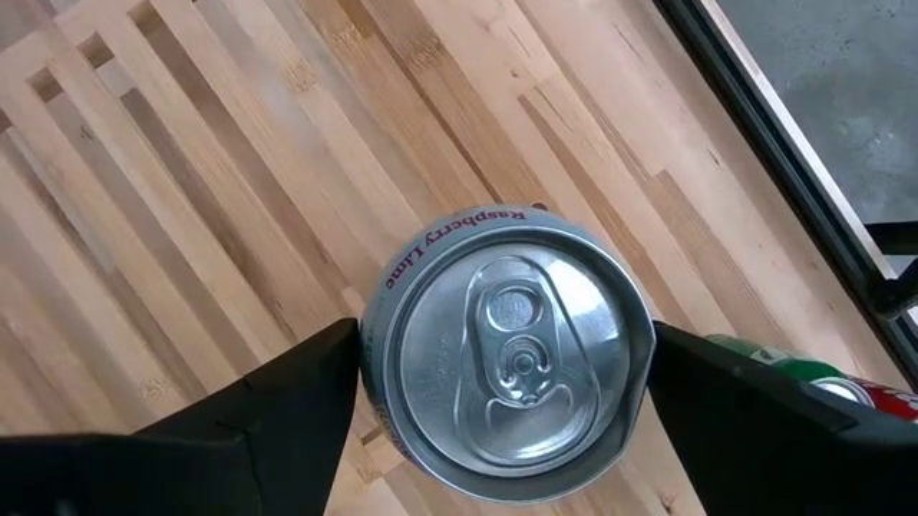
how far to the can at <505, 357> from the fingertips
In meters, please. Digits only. 0.016
